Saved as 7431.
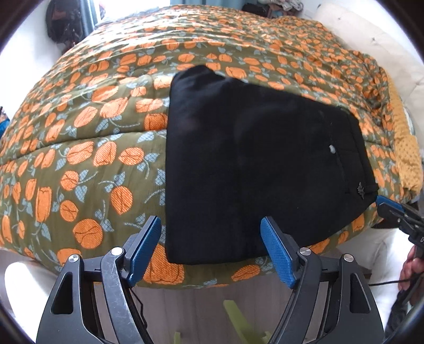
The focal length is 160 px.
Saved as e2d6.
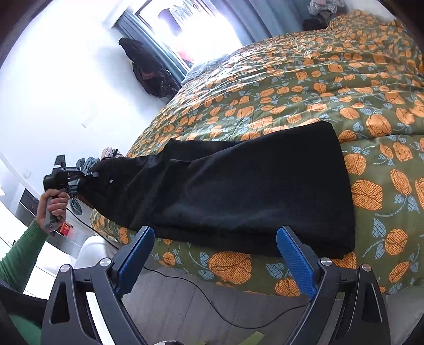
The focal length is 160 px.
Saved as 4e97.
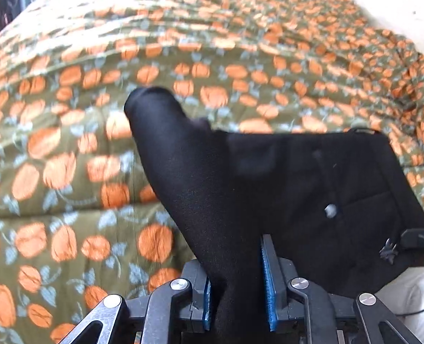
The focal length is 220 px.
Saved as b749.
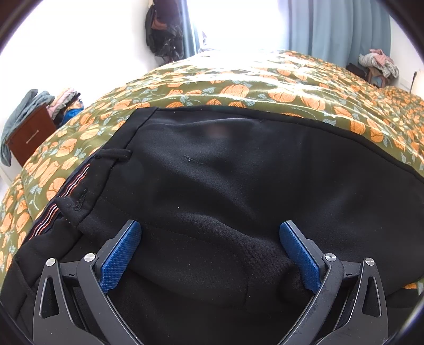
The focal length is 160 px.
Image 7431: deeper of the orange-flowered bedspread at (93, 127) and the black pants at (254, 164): orange-flowered bedspread
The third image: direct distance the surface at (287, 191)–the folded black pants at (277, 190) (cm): 1
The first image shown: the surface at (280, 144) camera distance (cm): 17
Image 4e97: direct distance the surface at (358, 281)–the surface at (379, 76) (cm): 75
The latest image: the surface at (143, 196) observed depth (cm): 11
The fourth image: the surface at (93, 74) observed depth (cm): 112
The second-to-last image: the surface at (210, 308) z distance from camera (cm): 7
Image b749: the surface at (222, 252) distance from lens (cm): 9
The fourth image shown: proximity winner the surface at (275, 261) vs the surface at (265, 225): surface at (275, 261)
